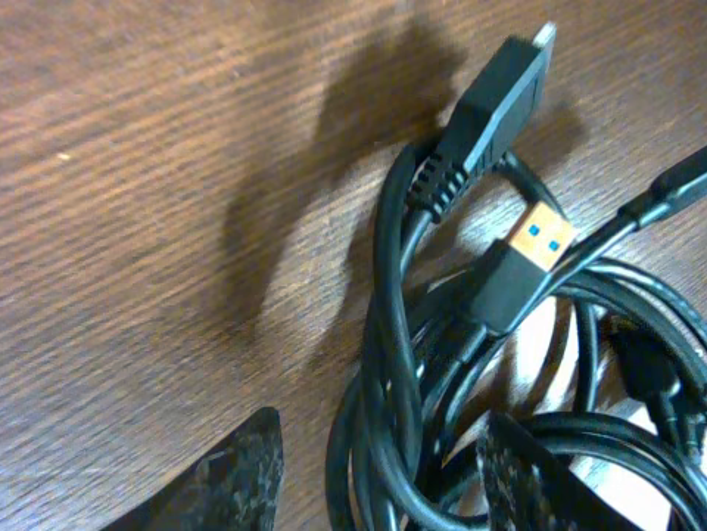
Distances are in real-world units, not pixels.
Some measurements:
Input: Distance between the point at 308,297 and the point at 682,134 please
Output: about 5.5 inches
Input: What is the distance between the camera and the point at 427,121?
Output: about 4.9 inches
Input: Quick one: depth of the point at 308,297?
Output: about 4.7 inches
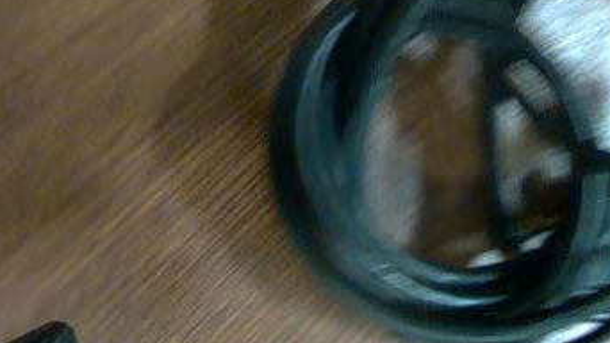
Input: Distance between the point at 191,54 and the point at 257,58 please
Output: about 0.6 inches
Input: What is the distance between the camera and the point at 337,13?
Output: about 5.1 inches
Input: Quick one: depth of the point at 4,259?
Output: about 5.1 inches
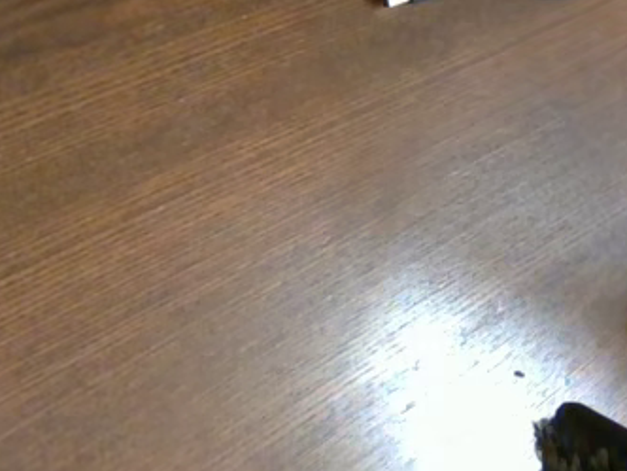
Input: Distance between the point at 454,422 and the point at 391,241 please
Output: about 3.5 inches
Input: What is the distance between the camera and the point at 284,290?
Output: about 9.7 inches
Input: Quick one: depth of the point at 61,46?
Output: about 8.1 inches
